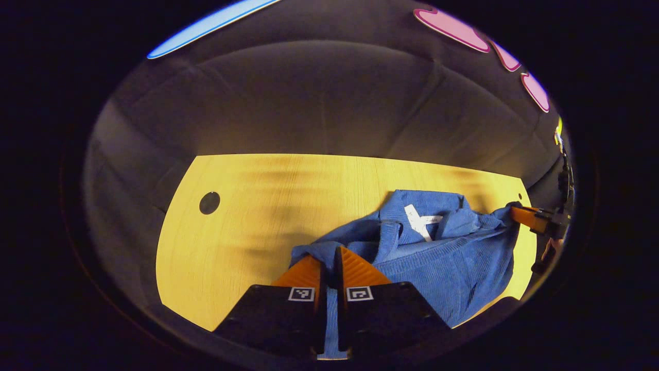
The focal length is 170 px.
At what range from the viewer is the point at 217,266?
22.5cm

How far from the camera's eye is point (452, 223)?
230 mm

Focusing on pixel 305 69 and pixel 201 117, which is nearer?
pixel 305 69

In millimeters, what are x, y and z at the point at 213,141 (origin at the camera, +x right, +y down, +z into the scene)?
(-268, -127, 296)

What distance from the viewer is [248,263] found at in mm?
233

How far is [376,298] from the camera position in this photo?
0.205ft

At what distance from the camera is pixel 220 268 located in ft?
0.732

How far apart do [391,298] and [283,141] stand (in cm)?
32.1

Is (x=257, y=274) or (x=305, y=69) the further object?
(x=257, y=274)

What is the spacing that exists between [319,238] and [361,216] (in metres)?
0.081

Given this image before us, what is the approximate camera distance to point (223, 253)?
9.42 inches

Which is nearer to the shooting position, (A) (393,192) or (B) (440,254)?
(B) (440,254)

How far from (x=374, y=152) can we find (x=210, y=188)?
38.1 centimetres

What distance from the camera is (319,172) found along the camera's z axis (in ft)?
1.062

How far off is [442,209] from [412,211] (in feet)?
0.237

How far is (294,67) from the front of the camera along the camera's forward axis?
0.494 ft

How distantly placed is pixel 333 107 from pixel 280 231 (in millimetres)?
240

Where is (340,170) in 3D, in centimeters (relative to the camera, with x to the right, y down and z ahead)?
(2.1, -4.4, 32.4)

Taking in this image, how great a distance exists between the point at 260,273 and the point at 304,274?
187 millimetres

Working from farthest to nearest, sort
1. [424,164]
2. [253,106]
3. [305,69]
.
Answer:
[424,164] → [253,106] → [305,69]

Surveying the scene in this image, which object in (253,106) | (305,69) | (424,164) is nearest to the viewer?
(305,69)

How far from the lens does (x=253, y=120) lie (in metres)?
0.245

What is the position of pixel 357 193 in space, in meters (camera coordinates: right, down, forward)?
(0.050, 0.007, 0.296)
